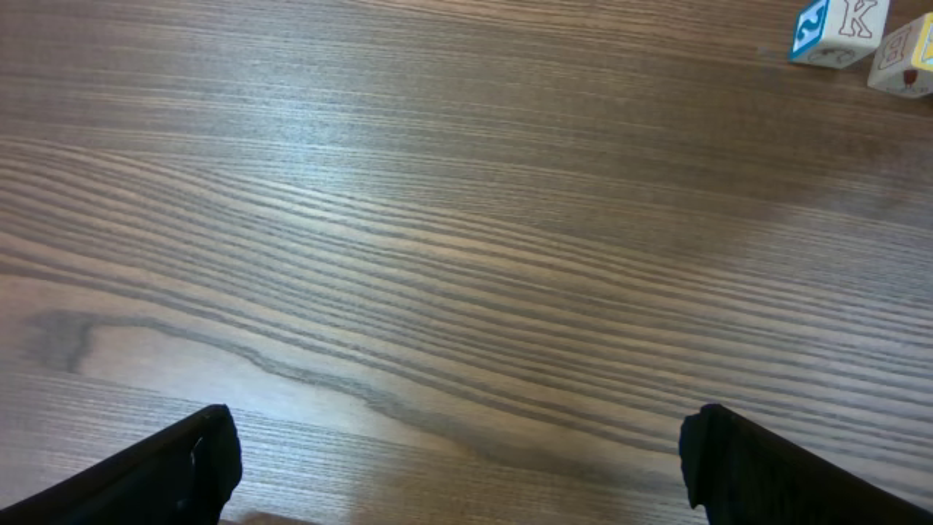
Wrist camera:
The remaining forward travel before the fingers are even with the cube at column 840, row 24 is 8.3 inches.
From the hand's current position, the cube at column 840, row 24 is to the right.
